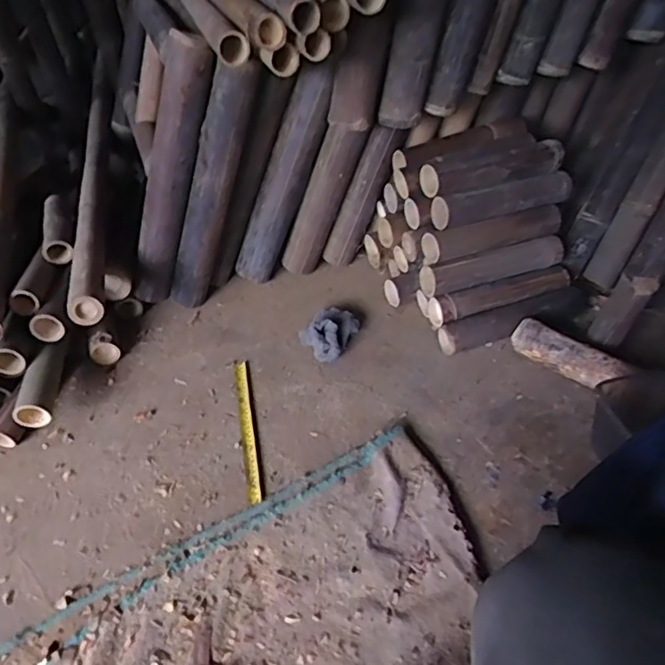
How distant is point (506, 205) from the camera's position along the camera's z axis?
39.68 inches

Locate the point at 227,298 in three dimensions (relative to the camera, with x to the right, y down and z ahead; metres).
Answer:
(-0.215, -0.069, 1.172)

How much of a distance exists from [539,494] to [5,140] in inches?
57.15

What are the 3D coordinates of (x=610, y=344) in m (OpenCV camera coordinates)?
(0.460, 0.020, 0.949)

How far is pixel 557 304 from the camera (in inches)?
40.50

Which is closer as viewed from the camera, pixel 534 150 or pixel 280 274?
pixel 534 150

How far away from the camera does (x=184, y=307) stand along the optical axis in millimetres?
1151

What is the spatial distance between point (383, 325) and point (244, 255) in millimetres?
314

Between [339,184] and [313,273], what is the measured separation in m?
0.194

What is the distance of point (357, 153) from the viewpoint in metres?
1.060

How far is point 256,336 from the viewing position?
3.624ft

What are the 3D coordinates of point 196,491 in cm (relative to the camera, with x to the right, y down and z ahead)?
(-20.4, 23.8, 85.8)

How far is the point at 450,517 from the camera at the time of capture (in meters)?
0.776

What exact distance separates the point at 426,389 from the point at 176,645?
0.527 m

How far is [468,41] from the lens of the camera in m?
0.928

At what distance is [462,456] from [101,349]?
66.4 centimetres

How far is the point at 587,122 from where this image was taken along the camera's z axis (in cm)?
115.8

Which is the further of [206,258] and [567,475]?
[206,258]

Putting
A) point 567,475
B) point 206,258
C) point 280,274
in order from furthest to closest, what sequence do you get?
point 280,274, point 206,258, point 567,475

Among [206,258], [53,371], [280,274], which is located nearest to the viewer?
[53,371]

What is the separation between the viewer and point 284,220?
44.25 inches

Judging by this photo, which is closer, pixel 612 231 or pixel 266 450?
pixel 266 450

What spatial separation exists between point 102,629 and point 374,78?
86.9cm
